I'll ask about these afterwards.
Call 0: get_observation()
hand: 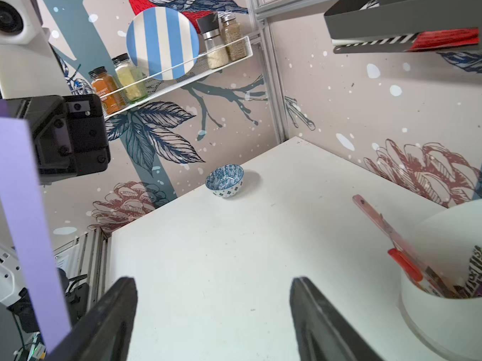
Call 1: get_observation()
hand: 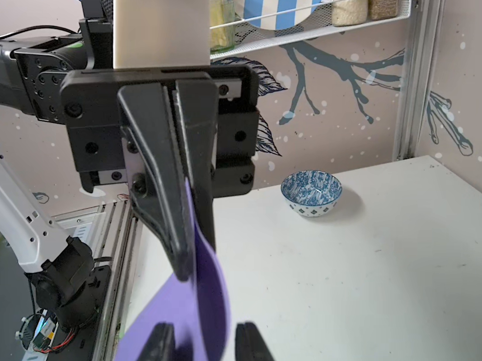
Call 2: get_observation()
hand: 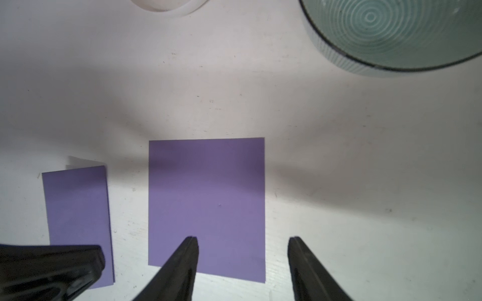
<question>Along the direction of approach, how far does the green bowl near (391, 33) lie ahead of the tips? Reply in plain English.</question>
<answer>Looks like 2.9 in.</answer>
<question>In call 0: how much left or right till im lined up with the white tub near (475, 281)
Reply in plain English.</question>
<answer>Looks like 13.1 in to the right.</answer>
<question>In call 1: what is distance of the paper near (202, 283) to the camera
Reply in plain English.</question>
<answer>Around 3.7 in.</answer>
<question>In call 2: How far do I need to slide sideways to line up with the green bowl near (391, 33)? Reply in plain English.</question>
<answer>4.0 in to the right.</answer>
